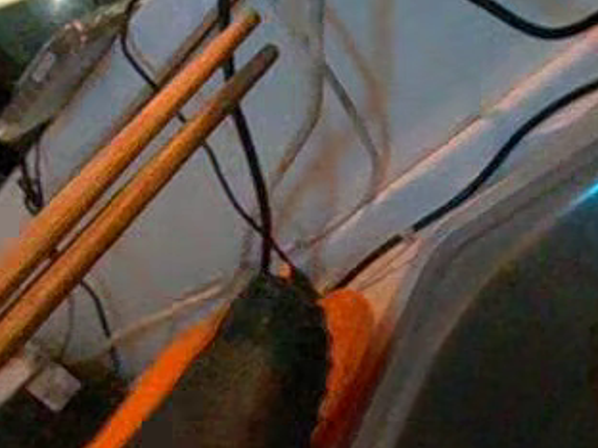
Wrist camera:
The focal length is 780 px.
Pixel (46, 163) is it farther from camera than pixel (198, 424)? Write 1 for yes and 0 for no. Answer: 1
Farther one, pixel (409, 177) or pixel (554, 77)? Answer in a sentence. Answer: That would be pixel (409, 177).
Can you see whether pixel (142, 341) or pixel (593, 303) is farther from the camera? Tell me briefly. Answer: pixel (142, 341)
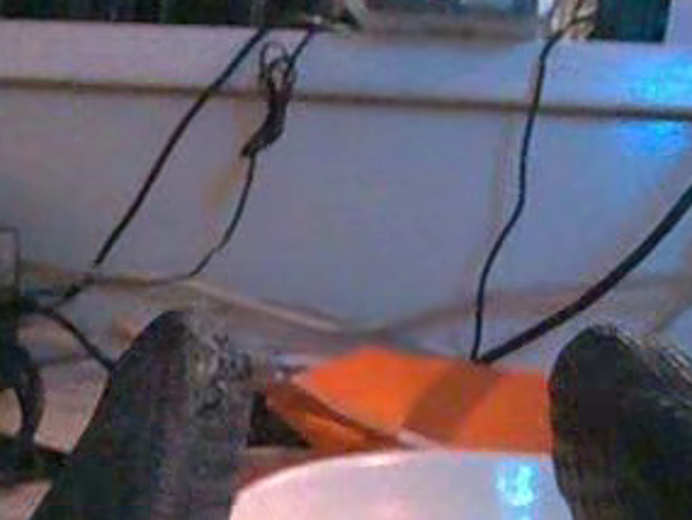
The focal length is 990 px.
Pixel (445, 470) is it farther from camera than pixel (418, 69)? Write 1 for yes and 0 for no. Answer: 0
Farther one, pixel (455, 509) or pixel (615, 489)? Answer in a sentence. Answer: That would be pixel (455, 509).
